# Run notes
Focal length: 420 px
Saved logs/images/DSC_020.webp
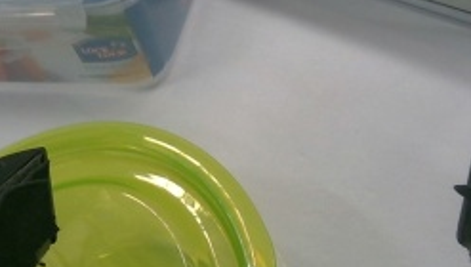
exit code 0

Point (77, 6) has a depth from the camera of 17 cm.
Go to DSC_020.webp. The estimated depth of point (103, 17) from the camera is 18 cm.
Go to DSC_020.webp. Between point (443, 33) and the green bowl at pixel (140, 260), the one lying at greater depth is point (443, 33).
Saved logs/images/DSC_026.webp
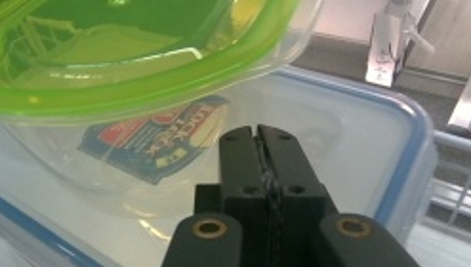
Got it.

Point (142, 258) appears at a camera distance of 14 cm.
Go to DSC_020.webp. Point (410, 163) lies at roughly 18 cm from the camera.
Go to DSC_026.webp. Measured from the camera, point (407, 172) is 15 cm away.
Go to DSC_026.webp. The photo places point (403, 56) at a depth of 161 cm.
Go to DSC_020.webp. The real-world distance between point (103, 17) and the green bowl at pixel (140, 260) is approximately 10 cm.
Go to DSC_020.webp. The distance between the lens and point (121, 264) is 16 cm.
